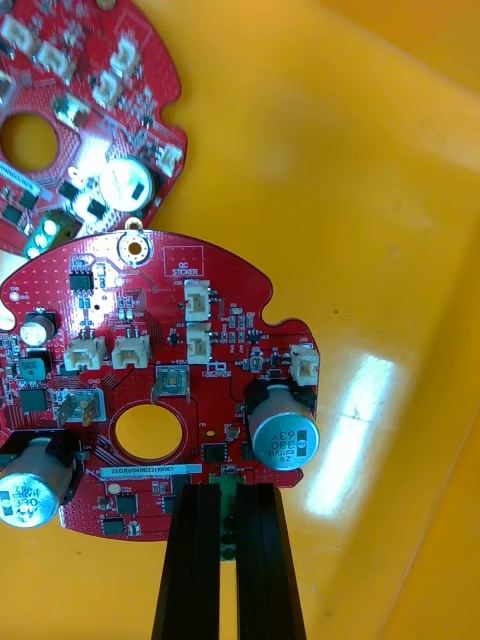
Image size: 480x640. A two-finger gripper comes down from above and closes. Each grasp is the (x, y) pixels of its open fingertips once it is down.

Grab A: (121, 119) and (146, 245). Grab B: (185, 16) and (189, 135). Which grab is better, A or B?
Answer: A

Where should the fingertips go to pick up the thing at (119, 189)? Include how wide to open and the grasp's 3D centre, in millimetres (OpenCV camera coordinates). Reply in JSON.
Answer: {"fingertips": [[118, 125], [143, 241]], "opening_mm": 37, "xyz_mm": [-33, -41, 130]}

